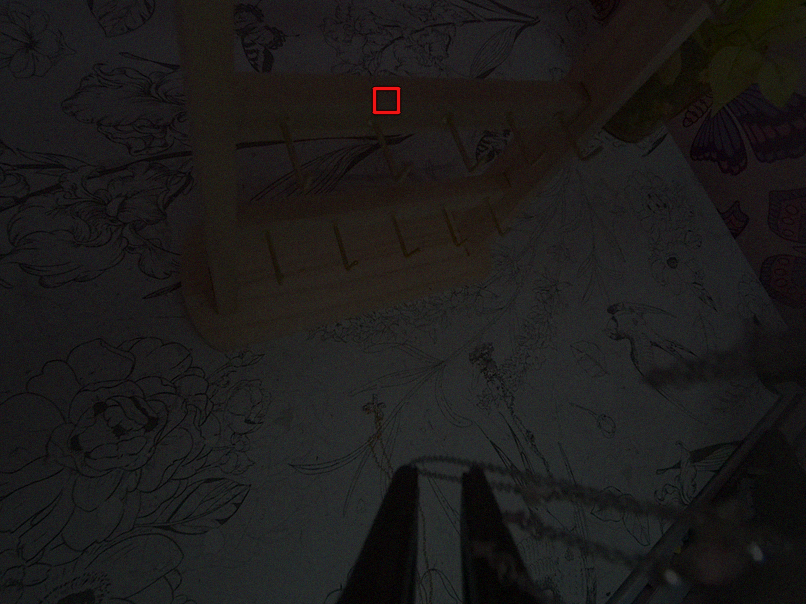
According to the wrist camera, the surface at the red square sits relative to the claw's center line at seven centimetres up.
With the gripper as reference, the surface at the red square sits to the left.
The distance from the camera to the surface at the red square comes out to eighteen centimetres.
